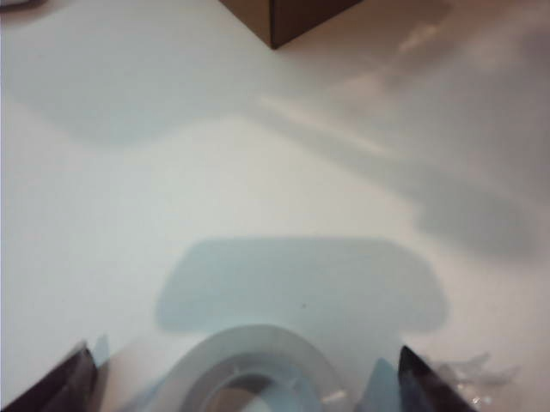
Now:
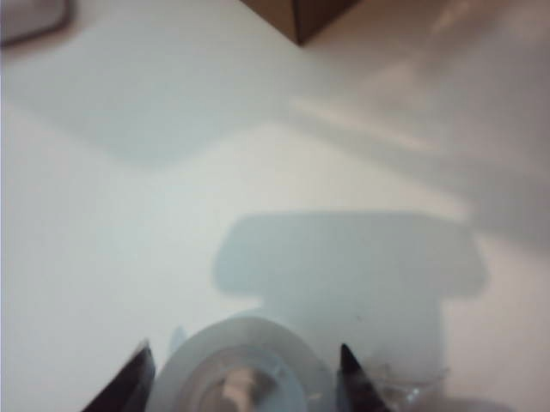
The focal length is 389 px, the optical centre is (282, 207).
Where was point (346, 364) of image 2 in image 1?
on the gripper
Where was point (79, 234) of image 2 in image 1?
[20, 183]
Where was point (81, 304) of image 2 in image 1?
[13, 256]
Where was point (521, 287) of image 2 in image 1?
[473, 269]
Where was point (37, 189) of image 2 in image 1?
out of view
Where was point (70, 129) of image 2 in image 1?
[24, 75]
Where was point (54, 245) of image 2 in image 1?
out of view
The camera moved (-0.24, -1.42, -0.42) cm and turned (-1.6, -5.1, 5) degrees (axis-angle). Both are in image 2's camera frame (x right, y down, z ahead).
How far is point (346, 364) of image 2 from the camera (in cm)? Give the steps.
Match in image 1: it moves with the camera, so can't triangulate
Depth ≈ 8.8 cm
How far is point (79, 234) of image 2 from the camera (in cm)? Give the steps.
Match in image 1: (20, 183)
Lens distortion: small
With the camera's turn undone = (20, 183) rotated by (1.6, 5.1, -5) degrees = (66, 194)
Disparity in y = 194 - 234 = -40 px
Pixels from centre = 194 - 207 = -13 px
Depth = (focal length · move down - pixels from centre · move ahead) / disparity = (389 · (-1.42) - (-13) · (-0.42)) / (-40) = (-552.38 - 5.46) / (-40) = -557.84 / (-40) = 13.9 cm
